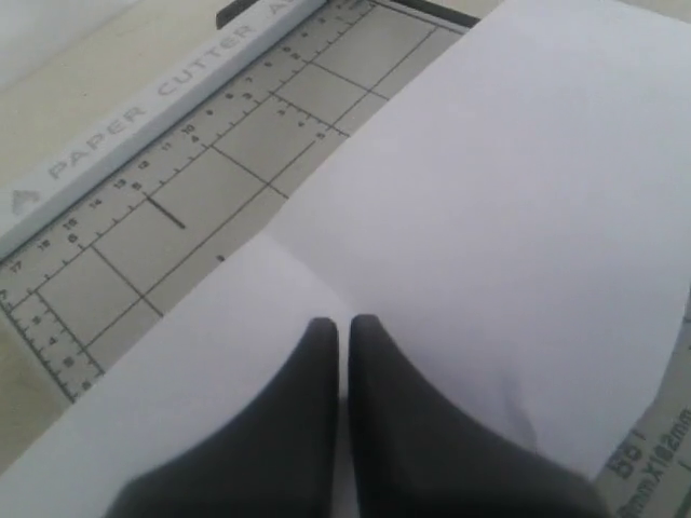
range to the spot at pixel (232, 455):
2.4 in
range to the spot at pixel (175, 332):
5.6 in
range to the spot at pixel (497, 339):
5.0 in
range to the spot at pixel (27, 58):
11.5 in
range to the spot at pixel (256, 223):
6.3 in
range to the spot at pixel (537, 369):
4.8 in
